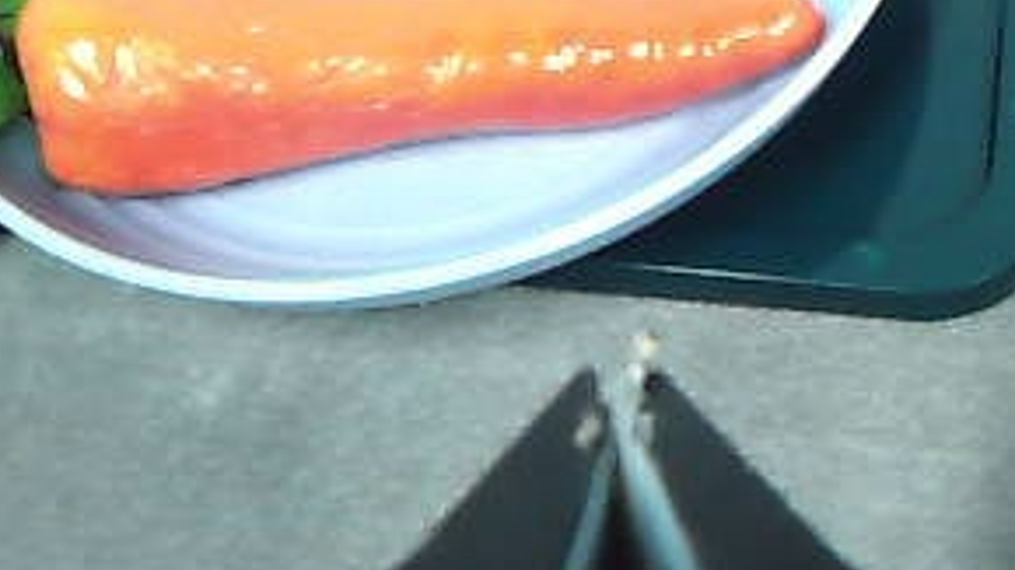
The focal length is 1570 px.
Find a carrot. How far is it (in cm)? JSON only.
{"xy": [173, 78], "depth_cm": 26.6}
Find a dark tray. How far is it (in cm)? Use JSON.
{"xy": [904, 197], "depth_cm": 27.4}
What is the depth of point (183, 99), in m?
0.267
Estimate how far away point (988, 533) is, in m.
0.241
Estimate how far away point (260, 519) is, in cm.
26.1
